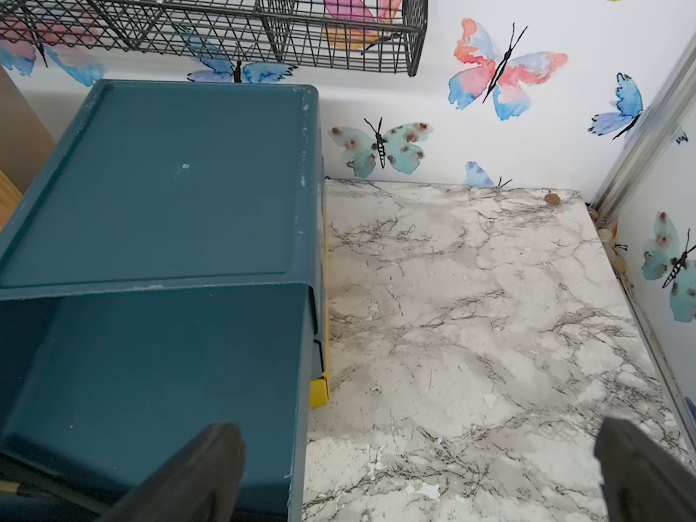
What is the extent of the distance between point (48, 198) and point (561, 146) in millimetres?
583

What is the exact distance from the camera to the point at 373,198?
1.922ft

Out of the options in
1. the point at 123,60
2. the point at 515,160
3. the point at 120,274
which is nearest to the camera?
the point at 120,274

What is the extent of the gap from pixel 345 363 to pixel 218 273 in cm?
23.8

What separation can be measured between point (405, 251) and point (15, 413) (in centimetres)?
39.1

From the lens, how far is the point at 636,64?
42.2 cm

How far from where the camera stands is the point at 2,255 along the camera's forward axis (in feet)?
0.829

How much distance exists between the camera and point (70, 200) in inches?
11.00

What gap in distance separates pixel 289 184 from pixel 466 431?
29.9 cm

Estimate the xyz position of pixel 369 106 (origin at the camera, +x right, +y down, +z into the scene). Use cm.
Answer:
(3.4, -20.2, 52.4)

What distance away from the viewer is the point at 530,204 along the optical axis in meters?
0.575

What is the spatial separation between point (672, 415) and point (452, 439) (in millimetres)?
257

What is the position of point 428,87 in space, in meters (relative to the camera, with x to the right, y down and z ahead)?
(0.110, -0.218, 0.490)

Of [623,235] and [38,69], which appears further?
[623,235]

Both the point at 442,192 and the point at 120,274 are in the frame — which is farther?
the point at 442,192

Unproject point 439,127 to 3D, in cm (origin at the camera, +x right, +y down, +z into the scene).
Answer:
(13.6, -18.2, 53.4)

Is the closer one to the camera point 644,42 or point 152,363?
point 152,363

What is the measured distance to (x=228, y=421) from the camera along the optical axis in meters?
0.269

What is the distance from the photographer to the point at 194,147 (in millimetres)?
307

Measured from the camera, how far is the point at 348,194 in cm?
59.1

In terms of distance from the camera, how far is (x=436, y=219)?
56.1cm

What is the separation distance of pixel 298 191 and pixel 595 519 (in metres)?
0.395

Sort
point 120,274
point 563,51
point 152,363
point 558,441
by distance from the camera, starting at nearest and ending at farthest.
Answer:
1. point 120,274
2. point 152,363
3. point 558,441
4. point 563,51
